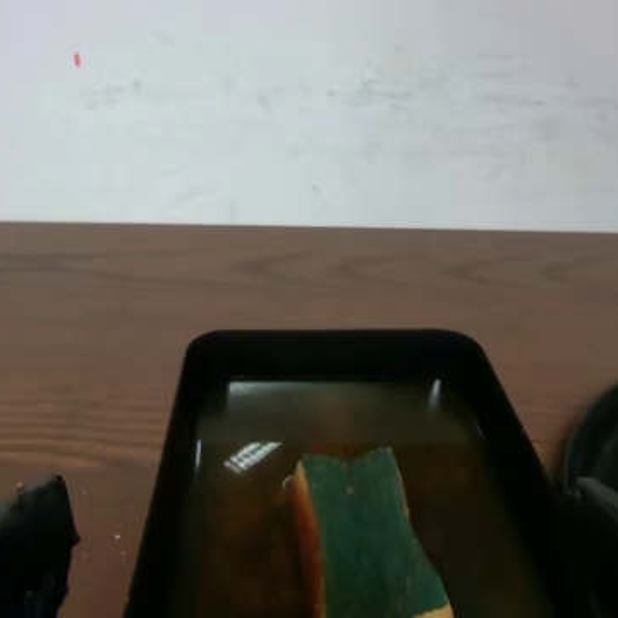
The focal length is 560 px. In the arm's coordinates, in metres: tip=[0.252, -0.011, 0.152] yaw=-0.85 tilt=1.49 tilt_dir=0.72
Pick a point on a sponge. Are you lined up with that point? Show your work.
Sponge: at (371, 577)
Spot straight below the gripper: below the image
Error right in the image ≈ 0.028 m
Error up in the image ≈ 0.075 m
Image right, in the arm's axes = (cos(yaw), sin(yaw)) = (cos(-0.85), sin(-0.85)) = (0.660, -0.751)
Image up, in the arm's axes = (-sin(yaw), cos(yaw)) = (0.751, 0.660)
Move = error right * image right + error up * image up = 0.028 * (0.660, -0.751) + 0.075 * (0.751, 0.660) = (0.075, 0.028) m
New position = tip + move = (0.252, -0.011) + (0.075, 0.028) = (0.327, 0.017) m
Length of the move = sqrt(0.075^2 + 0.028^2) = 0.080 m
Lined up (within 0.02 m)? 0.080 >= 0.02, so no
